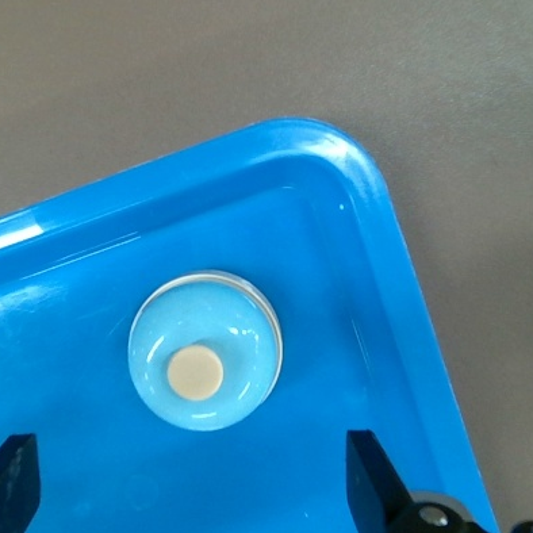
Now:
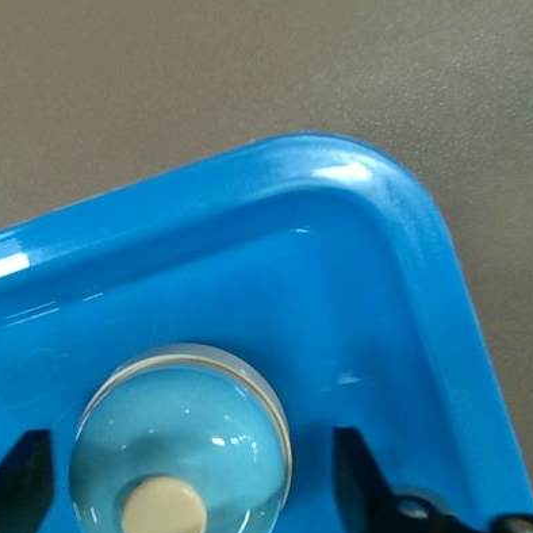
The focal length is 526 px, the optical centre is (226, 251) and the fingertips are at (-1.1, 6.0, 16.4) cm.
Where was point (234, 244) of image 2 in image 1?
[241, 199]
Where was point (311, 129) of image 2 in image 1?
[295, 114]
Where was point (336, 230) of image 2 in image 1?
[313, 188]
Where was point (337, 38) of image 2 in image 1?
[314, 47]
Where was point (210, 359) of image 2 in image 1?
[225, 278]
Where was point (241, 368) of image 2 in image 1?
[248, 286]
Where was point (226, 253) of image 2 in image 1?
[235, 206]
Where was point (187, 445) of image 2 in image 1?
[210, 329]
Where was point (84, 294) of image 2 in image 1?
[129, 236]
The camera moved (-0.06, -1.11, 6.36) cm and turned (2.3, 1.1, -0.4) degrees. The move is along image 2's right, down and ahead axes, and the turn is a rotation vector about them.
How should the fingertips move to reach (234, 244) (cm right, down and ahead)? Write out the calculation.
In image 1: (241, 199)
Lens distortion: small
Corrected for the turn = (241, 199) rotated by (-2.3, -1.1, 0.4) degrees = (231, 220)
Parallax in y = 220 - 244 = -24 px
Pixels from centre = 220 - 251 = -31 px
Depth = (focal length · move down - pixels from centre · move ahead) / parallax = (526 · (-1.11) - (-31) · 6.36) / (-24) = (-583.86 - (-197.16)) / (-24) = -386.7 / (-24) = 16.1 cm
Right of the camera = (x - centre x) · depth / focal length = (234 - 226) · 16.1 / 526 = 0.2 cm
Down from the camera = (y - centre y) · depth / focal length = (244 - 251) · 16.1 / 526 = -0.2 cm
From the fingertips = (right, down, depth) - fingertips = (0.2, -0.2, 16.1) - (-1.1, 6.0, 16.4) = (1.3, -6.2, -0.3) cm
Is that point where the fingertips would close? no
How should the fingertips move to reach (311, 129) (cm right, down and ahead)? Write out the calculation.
In image 1: (295, 114)
Lens distortion: small
Corrected for the turn = (295, 114) rotated by (-2.3, -1.1, 0.4) degrees = (285, 137)
Parallax in x = 285 - 311 = -26 px
Pixels from centre = 285 - 226 = 59 px
Depth = (focal length · move right - pixels from centre · move ahead) / parallax = (526 · (-0.06) - 59 · 6.36) / (-26) = (-31.56 - 375.24) / (-26) = -406.8 / (-26) = 15.6 cm
Right of the camera = (x - centre x) · depth / focal length = (311 - 226) · 15.6 / 526 = 2.5 cm
Down from the camera = (y - centre y) · depth / focal length = (129 - 251) · 15.6 / 526 = -3.6 cm
From the fingertips = (right, down, depth) - fingertips = (2.5, -3.6, 15.6) - (-1.1, 6.0, 16.4) = (3.6, -9.6, -0.8) cm
Is that point where the fingertips would close? no
